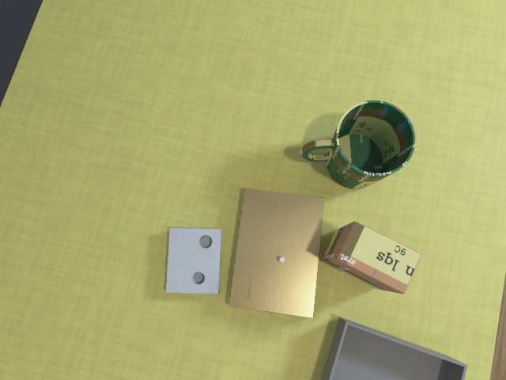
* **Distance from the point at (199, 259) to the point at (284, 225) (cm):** 10
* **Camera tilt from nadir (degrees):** 11
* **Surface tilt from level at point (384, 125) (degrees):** 87
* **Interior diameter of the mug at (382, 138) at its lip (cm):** 7
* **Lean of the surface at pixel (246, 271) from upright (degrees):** 90
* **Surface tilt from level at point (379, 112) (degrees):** 88
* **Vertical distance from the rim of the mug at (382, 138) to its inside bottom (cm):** 9
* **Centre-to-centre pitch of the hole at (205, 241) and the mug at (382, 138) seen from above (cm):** 20
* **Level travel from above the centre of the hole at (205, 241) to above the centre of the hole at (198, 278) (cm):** 4
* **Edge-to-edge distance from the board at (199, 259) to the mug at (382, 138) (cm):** 12
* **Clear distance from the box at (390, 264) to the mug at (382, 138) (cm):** 5
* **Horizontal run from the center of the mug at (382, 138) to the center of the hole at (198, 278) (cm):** 23
